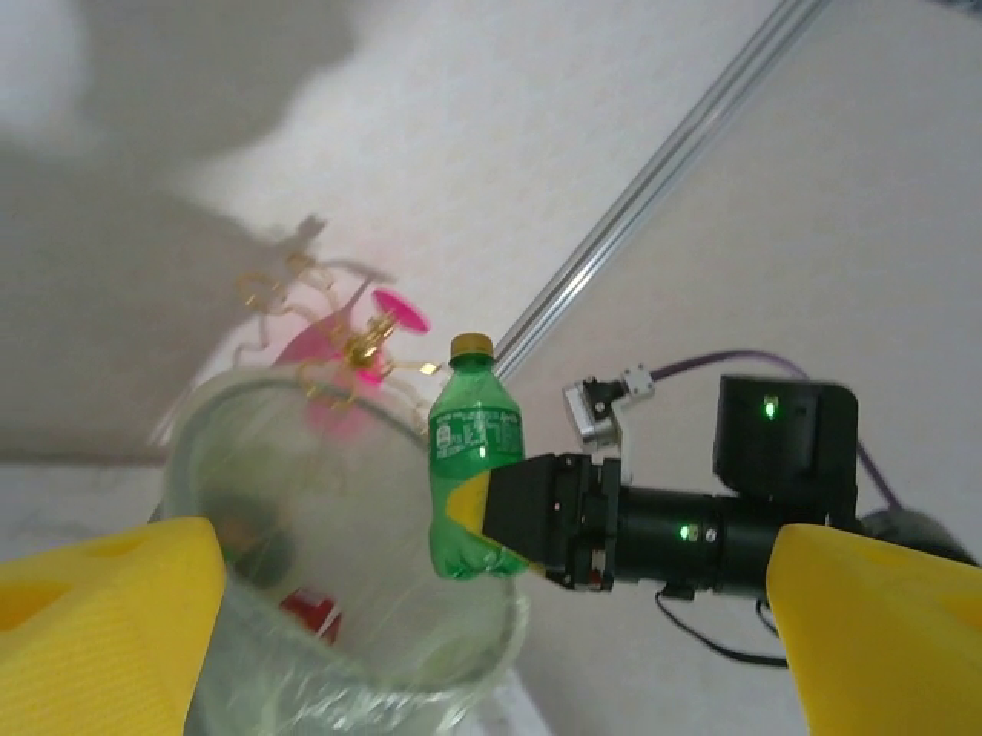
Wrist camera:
* **the green bottle lateral side:** Left
